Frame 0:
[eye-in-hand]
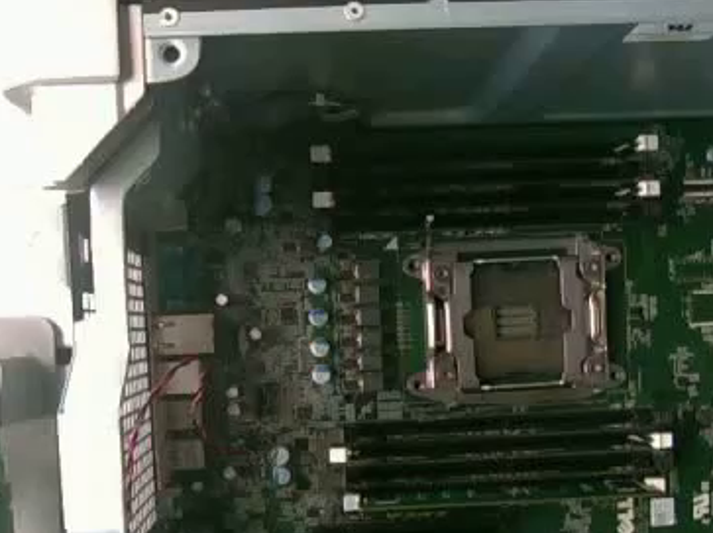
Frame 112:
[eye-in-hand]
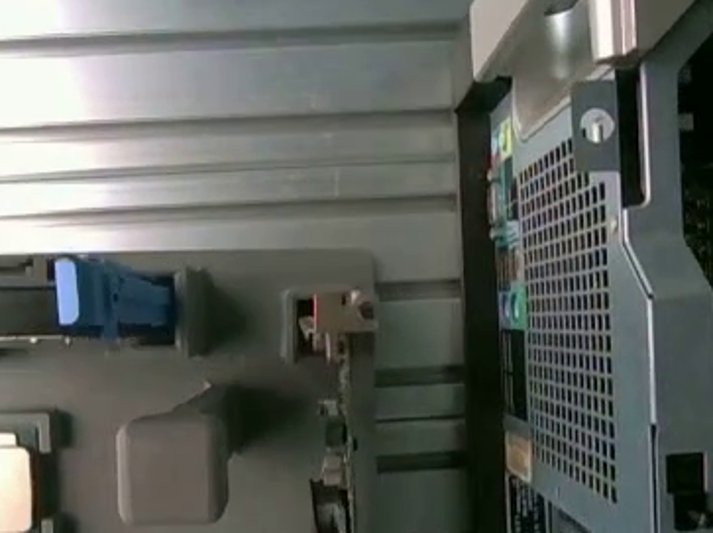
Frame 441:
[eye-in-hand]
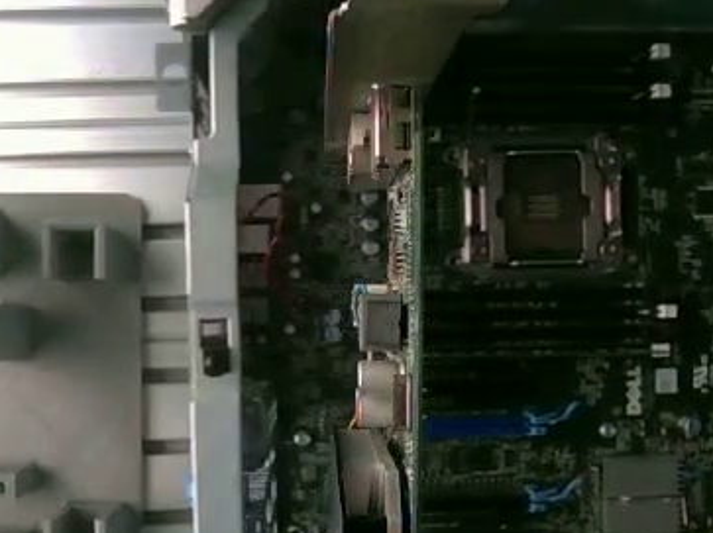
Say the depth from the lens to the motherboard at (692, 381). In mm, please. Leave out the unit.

419

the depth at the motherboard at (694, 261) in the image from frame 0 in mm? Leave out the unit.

369

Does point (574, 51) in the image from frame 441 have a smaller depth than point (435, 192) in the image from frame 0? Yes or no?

no

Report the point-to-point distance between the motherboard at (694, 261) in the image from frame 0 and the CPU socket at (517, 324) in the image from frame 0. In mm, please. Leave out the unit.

90

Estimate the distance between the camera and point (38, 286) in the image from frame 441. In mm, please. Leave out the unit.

422

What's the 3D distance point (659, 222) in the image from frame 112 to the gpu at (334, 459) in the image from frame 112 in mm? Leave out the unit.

139

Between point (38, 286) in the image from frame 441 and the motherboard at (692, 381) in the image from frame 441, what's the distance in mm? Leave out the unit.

361

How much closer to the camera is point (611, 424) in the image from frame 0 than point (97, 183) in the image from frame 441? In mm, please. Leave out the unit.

73

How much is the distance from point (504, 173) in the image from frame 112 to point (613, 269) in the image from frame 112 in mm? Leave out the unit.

122

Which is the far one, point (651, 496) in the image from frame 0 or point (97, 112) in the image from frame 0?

point (651, 496) in the image from frame 0

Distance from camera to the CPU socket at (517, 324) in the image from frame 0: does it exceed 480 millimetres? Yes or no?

no

